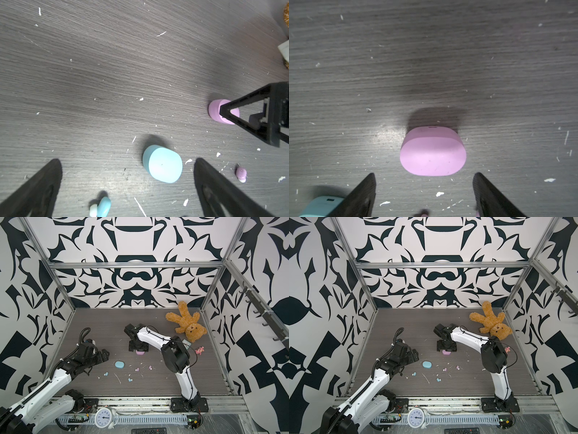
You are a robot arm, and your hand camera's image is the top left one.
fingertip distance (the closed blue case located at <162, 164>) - 114 millimeters
